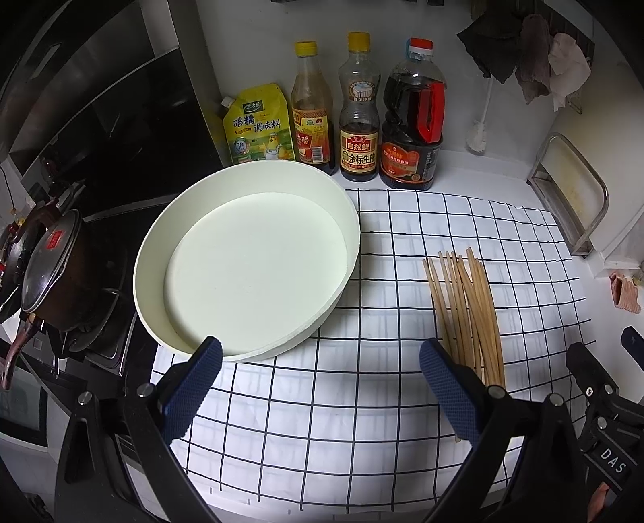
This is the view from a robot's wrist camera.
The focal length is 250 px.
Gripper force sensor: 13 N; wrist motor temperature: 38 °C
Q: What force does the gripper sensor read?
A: 13 N
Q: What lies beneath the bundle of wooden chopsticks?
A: A white cloth with a black grid pattern
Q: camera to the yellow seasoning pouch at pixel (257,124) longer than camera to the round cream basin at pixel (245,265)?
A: yep
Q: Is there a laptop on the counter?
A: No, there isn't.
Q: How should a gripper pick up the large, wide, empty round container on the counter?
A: Grip it firmly by the rim and keep it level while lifting.
